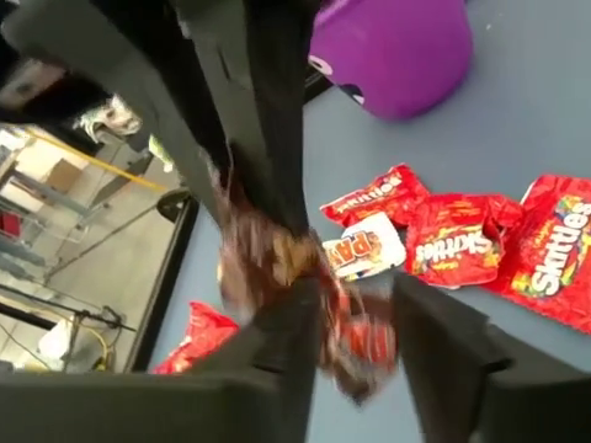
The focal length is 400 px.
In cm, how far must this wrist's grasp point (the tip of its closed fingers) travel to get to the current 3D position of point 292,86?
6.1

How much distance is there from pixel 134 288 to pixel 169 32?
9.854 feet

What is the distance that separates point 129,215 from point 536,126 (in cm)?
402.4

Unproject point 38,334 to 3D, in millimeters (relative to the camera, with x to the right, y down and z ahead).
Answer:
(-1790, 791, 2892)

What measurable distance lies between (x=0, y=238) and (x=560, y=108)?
4.59m

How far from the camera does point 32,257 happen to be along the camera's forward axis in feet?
13.34

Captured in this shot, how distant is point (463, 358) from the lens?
0.06 metres

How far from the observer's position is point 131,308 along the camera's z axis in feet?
8.90

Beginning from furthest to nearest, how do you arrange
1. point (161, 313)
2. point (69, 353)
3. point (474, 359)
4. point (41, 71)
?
point (69, 353), point (161, 313), point (41, 71), point (474, 359)

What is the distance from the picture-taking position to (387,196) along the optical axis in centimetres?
31.3

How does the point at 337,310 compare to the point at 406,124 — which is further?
the point at 406,124

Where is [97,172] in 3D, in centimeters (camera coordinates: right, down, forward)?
(-233.7, -57.5, 490.3)

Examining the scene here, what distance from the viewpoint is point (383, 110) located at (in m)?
0.36

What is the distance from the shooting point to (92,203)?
186.13 inches

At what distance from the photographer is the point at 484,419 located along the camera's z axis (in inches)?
2.30

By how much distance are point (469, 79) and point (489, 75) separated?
0.71 inches

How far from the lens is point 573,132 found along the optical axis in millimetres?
244

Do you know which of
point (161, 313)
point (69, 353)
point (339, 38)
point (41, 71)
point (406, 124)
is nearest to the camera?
point (41, 71)

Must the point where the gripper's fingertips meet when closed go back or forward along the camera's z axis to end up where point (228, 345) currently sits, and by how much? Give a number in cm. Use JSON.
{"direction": "back", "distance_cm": 4.1}

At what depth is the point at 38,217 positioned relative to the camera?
4385mm

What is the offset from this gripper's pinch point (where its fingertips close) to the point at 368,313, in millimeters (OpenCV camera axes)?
(4, 6, 6)

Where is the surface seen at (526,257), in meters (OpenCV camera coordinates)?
(0.129, 0.020, 0.214)

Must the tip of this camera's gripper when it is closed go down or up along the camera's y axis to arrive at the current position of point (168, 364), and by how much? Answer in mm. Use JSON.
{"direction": "down", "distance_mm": 109}

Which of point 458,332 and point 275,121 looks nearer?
point 458,332

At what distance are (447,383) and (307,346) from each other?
0.03 meters

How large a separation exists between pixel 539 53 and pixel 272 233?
311 millimetres
